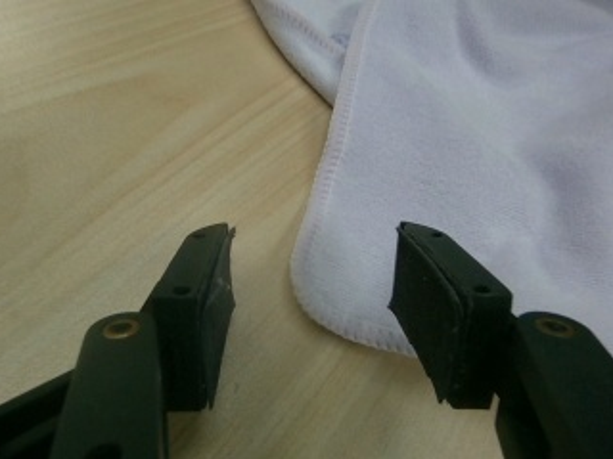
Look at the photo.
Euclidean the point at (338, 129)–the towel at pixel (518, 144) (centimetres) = 9.9
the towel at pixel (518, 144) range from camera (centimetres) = 20.8
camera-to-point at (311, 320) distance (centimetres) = 13.0
